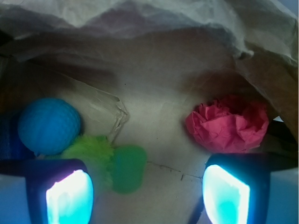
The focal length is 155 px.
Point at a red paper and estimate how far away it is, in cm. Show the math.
Location: (227, 125)
Edge pixels: (185, 123), (268, 123)
Apparent span = 268 - 185 = 83 px
Physical span: about 5.8 cm
Depth = focal length * physical span / apparent span = 155 * 5.8 / 83 = 10.8 cm
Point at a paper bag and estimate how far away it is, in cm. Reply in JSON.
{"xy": [154, 56], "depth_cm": 11.4}
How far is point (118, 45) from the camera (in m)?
0.108
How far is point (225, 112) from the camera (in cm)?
10.6
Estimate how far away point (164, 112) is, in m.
0.143
